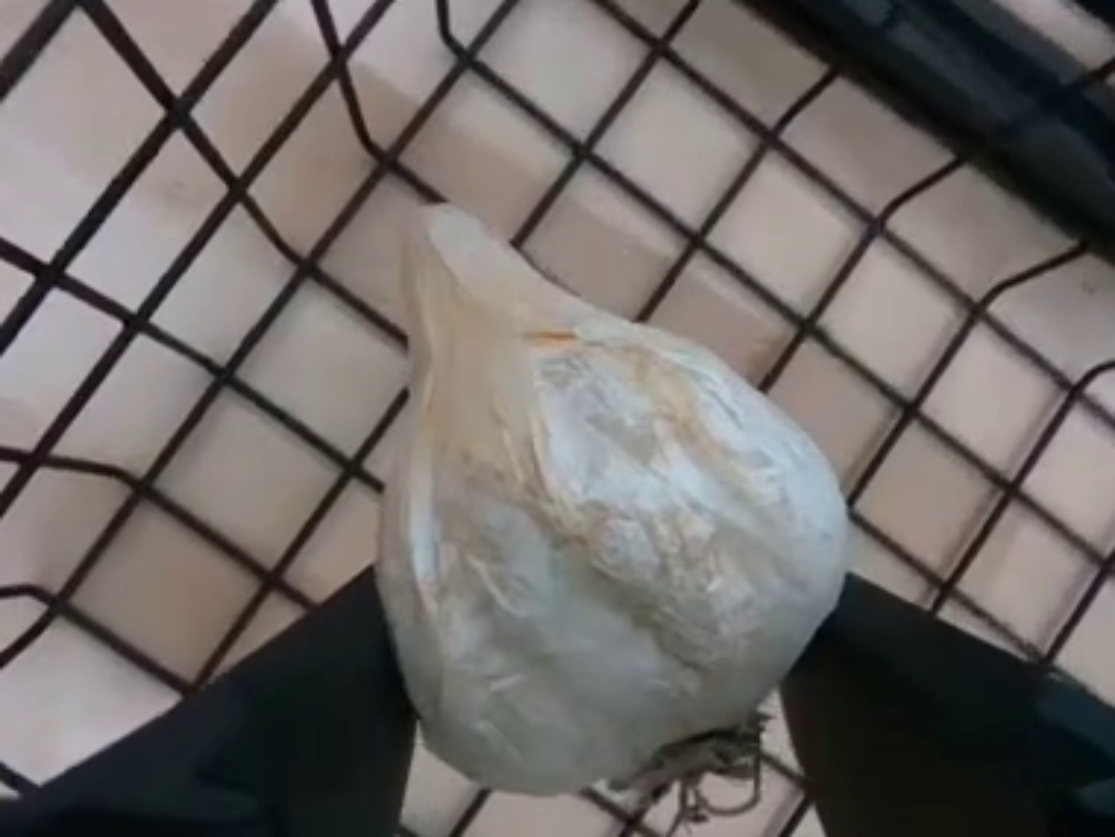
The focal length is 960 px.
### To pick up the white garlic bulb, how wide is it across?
Approximately 41 millimeters

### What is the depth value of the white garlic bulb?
Approximately 76 millimeters

